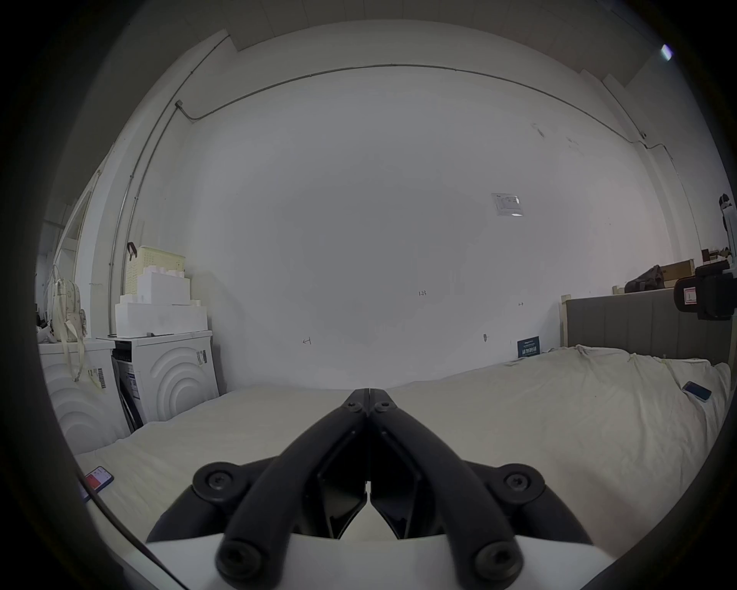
How far away from the viewer does pixel column 257, row 321 sit?

1.16 m.

distance camera pixel column 458, row 241

1.13 m.

What depth would a depth sensor at the camera report for pixel column 288, row 262?

1.17 m.

What distance separates pixel column 403, row 367 from the camera?

1.09 m.

Camera-to-pixel column 373, row 144 range?

1.20 m.

From the camera's point of view, is pixel column 431, row 374 more than 2 m away? Reply YES or NO.

NO.

